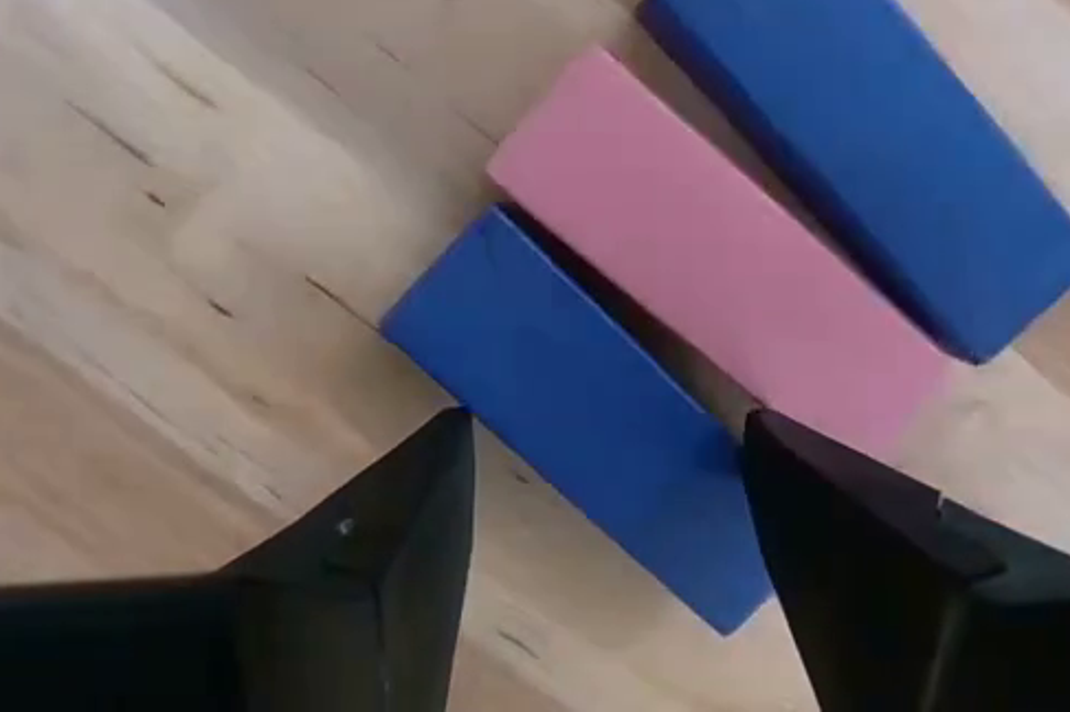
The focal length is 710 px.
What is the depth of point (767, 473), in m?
0.10
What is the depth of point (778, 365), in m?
0.11
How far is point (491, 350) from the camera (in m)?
0.10
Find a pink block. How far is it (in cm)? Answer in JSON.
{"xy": [717, 273], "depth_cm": 10.5}
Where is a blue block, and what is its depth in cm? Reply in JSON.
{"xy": [585, 449], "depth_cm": 10.9}
